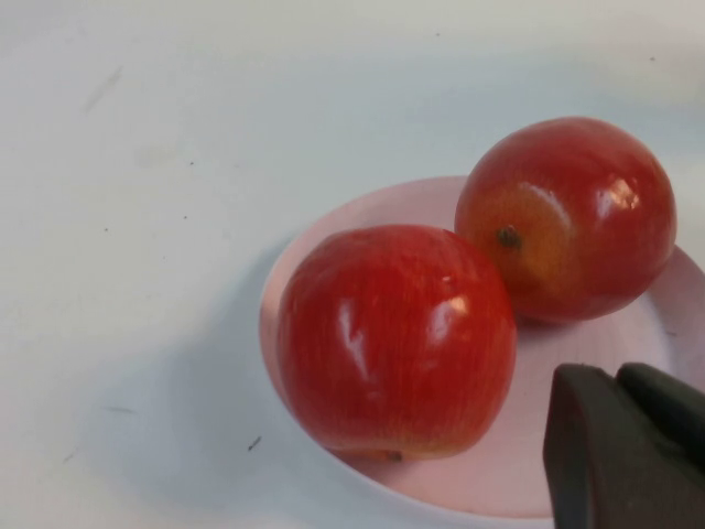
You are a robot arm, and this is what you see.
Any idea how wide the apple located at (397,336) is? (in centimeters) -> 7.5 centimeters.
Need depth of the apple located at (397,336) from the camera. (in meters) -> 0.191 meters.
